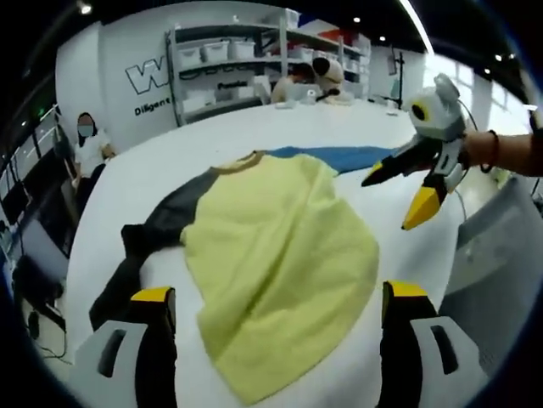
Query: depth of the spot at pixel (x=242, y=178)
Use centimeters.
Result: 35.1
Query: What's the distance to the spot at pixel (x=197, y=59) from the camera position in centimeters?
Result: 140.9
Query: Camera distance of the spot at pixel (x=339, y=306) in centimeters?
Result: 15.6
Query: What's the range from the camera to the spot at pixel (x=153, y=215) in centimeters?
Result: 27.1
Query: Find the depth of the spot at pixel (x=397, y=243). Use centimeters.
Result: 20.9
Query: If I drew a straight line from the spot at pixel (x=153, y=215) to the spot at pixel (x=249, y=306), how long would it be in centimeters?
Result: 23.9
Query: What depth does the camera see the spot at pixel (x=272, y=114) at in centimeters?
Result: 85.5
